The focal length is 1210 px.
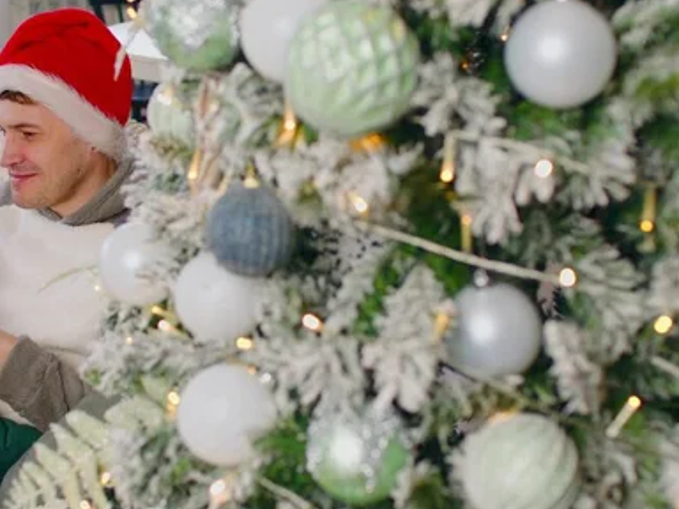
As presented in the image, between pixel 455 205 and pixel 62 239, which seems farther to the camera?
pixel 62 239

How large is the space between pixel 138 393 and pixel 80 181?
2.69 feet

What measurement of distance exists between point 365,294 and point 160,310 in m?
0.22

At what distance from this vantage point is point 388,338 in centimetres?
91

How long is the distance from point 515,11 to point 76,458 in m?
0.61

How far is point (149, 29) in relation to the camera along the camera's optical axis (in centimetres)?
101

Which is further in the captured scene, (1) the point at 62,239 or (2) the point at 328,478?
(1) the point at 62,239

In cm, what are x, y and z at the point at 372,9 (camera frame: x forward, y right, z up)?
(86, 2, 17)

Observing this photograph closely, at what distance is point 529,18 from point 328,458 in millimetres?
362

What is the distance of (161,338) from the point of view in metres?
1.06

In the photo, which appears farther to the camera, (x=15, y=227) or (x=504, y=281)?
(x=15, y=227)

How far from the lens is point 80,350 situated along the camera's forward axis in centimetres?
177

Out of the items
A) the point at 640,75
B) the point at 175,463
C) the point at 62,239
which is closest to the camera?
the point at 640,75

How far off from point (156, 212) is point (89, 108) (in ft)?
2.60

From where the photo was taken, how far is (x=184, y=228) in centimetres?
102

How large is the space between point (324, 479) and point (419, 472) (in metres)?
0.07

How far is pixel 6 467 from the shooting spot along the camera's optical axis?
1.59 metres

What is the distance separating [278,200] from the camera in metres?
0.94

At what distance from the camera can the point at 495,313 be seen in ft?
2.99

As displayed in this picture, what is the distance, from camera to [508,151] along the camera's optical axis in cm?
87

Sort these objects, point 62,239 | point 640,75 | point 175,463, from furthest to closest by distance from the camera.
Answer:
1. point 62,239
2. point 175,463
3. point 640,75

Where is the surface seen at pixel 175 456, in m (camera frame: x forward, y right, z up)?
(1.06, -0.14, -0.18)

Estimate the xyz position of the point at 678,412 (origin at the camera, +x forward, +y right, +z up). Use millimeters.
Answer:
(1038, 285, -133)
